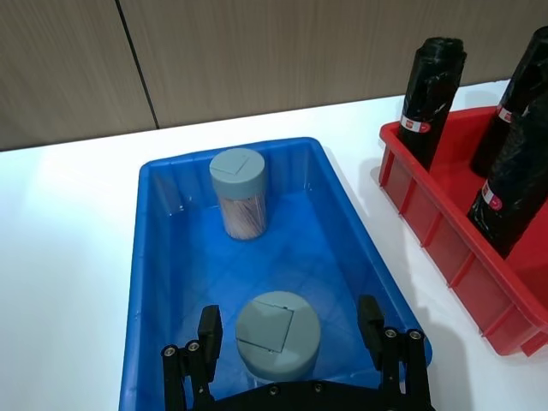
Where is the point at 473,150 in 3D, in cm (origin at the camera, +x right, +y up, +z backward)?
(24.3, 6.3, -41.2)

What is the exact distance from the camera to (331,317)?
283 millimetres

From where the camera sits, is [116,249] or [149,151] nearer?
[116,249]

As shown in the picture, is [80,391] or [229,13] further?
[229,13]

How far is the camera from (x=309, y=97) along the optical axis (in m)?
0.533

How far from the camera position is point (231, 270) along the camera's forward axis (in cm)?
32.1

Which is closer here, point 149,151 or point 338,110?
point 149,151

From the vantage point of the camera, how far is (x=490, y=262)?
0.238m

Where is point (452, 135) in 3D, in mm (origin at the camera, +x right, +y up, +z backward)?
(206, 77, -391)

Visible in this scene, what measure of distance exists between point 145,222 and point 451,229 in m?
0.257

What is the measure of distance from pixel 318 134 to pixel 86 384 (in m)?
0.391

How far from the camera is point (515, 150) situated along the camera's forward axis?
0.719 feet

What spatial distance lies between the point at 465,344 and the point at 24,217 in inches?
18.37

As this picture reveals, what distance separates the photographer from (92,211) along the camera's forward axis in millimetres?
389

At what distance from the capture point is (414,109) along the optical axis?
312 millimetres

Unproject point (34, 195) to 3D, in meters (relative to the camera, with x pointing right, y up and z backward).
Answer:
(-0.297, 0.007, -0.412)

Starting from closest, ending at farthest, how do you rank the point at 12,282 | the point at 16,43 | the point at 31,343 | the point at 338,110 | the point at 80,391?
the point at 80,391 → the point at 31,343 → the point at 12,282 → the point at 16,43 → the point at 338,110

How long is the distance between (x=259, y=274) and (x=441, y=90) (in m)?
0.230

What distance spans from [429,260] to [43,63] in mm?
503

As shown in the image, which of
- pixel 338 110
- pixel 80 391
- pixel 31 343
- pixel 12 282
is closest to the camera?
pixel 80 391

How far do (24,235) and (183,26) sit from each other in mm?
308

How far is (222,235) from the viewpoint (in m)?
0.351

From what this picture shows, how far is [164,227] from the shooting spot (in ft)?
1.106
